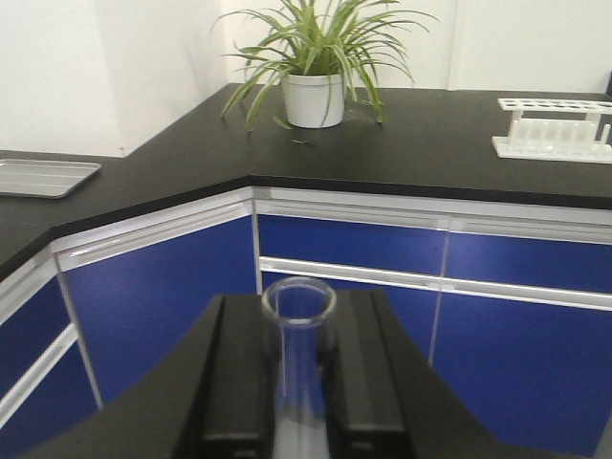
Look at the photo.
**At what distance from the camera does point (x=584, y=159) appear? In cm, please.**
Close to 93.4 cm.

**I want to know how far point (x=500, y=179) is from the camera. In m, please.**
The camera is 0.871 m from point (x=500, y=179).

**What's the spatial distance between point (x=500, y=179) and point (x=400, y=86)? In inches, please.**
Around 27.8 in, point to point.

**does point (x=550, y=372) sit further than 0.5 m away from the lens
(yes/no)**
yes

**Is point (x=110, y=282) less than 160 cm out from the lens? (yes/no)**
yes

